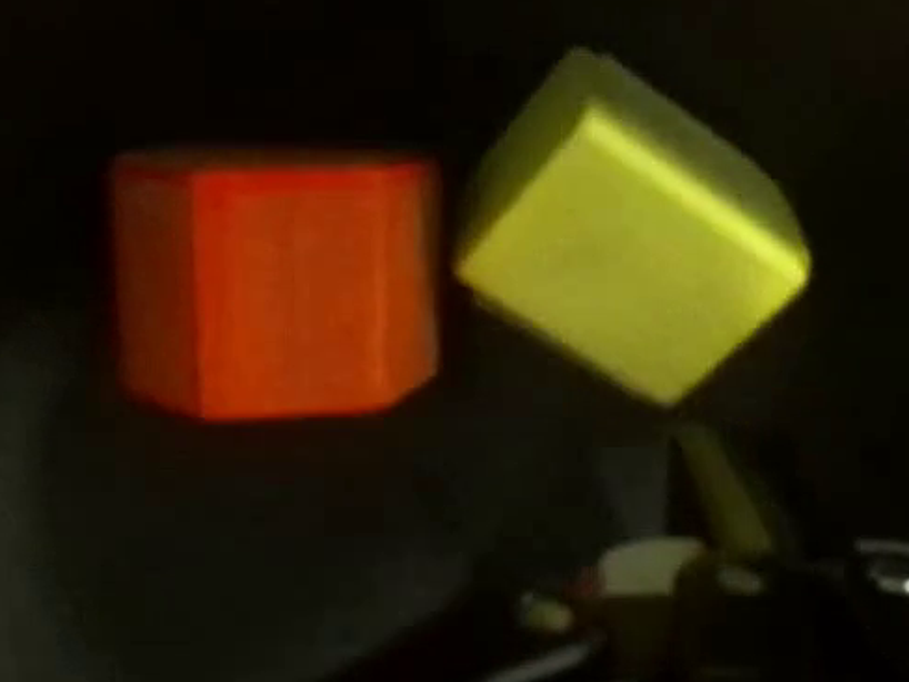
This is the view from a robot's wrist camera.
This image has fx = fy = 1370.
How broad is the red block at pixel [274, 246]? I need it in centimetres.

The estimated width of the red block at pixel [274, 246] is 3.6 centimetres.

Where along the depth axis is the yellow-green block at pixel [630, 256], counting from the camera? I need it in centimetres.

From the viewpoint of this photo, the yellow-green block at pixel [630, 256] is 15.8 centimetres away.

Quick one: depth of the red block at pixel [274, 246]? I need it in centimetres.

From the lens, the red block at pixel [274, 246] is about 14.8 centimetres away.

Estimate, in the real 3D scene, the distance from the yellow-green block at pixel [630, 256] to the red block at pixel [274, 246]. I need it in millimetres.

The distance of the yellow-green block at pixel [630, 256] from the red block at pixel [274, 246] is about 41 millimetres.

